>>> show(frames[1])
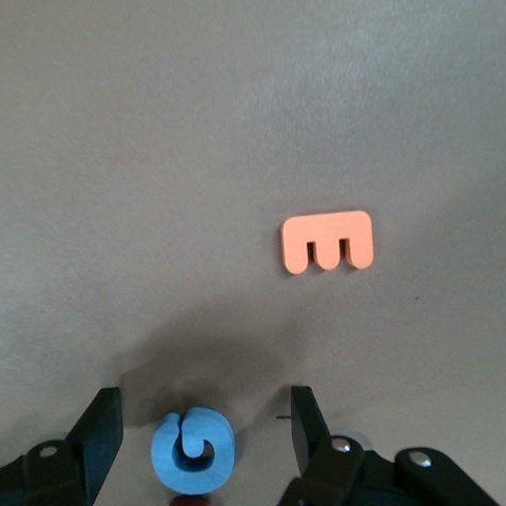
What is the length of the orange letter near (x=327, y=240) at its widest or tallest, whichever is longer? 1.3 in
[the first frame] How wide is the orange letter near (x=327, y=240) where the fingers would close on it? 0.8 in
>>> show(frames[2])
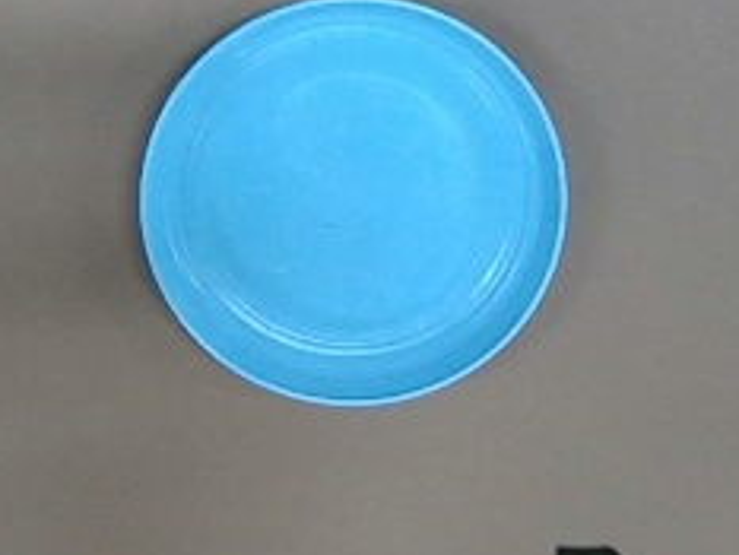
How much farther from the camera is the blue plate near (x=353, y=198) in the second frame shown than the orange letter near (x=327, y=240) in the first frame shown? 17.4 in
